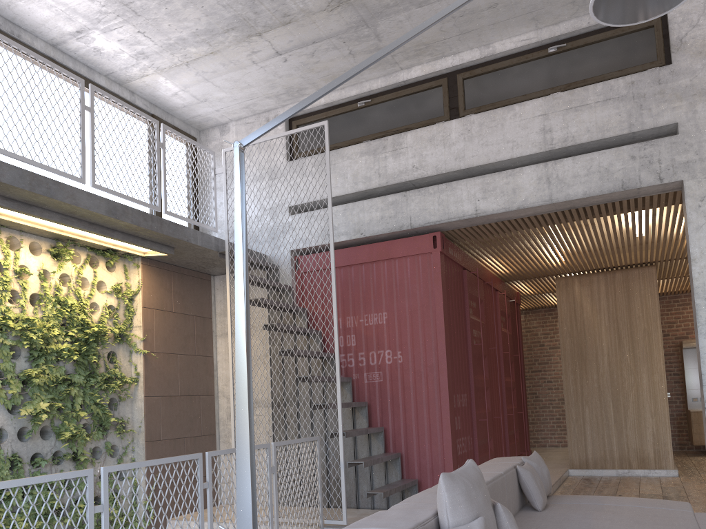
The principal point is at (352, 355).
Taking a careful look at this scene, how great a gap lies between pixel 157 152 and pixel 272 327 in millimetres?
2113

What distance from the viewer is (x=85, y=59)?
6473 mm

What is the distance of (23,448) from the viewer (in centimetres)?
557

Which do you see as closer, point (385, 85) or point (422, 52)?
point (422, 52)

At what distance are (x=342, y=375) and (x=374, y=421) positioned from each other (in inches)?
26.9

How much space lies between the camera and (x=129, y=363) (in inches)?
268

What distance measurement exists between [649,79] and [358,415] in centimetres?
452

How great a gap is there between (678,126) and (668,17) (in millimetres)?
1080

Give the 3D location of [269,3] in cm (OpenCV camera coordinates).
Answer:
(-79, -333, 572)

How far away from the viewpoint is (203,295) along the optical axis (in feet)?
25.5

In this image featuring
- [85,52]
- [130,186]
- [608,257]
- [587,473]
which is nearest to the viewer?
[85,52]

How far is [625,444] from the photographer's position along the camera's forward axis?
30.6 feet

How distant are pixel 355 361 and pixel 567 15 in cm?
426

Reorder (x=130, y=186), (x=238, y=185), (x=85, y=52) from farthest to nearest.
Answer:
(x=130, y=186) → (x=85, y=52) → (x=238, y=185)

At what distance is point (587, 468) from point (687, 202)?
200 inches

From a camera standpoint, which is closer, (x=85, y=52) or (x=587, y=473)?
(x=85, y=52)

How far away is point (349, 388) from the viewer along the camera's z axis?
7.09 m

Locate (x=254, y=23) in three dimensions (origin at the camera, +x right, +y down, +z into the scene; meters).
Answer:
(-0.98, -3.30, 6.00)

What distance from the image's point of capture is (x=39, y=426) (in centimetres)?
573

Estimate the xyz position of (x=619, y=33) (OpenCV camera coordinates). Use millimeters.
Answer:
(2666, -3226, 6049)

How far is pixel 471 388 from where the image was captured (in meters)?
7.63

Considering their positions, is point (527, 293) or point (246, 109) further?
point (527, 293)

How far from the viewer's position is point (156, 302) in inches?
275
